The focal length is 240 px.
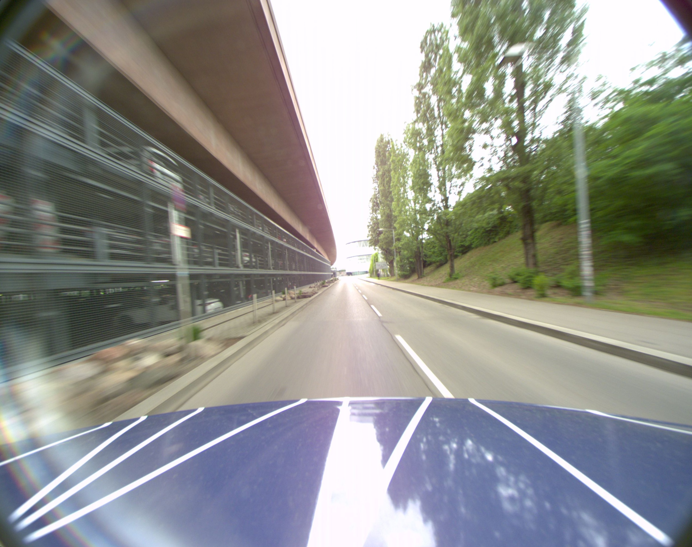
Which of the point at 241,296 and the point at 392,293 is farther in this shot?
the point at 392,293

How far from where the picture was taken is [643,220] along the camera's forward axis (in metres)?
9.51

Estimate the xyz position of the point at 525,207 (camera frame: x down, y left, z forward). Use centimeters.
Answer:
(-358, -938, 1278)

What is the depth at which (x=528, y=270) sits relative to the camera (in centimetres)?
1233

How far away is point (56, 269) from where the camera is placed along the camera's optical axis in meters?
4.71

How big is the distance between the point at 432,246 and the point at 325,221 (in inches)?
669

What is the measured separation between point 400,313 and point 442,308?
2.17 metres

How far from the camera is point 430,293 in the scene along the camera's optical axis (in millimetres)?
15504

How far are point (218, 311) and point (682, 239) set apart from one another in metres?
18.1

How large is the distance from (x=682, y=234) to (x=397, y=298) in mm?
11574

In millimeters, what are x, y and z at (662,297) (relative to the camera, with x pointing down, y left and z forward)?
(657, -9880, 7620)

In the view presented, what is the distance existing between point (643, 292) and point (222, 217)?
1648cm

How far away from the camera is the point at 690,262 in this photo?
838 centimetres

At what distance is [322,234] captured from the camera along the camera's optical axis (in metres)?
51.1

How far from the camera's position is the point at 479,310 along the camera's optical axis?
8.62 metres

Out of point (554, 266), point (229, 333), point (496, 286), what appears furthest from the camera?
point (496, 286)

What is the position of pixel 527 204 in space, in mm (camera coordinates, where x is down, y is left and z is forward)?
(-3715, -9403, 12682)

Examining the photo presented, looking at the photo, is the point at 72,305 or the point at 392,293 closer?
the point at 72,305

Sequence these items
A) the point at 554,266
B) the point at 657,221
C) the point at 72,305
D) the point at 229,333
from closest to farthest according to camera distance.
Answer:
the point at 72,305
the point at 229,333
the point at 657,221
the point at 554,266

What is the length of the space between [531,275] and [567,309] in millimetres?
4560

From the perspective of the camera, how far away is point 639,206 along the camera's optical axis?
11.4 metres

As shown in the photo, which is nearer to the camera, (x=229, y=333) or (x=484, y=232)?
(x=229, y=333)

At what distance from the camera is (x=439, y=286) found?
67.6 ft
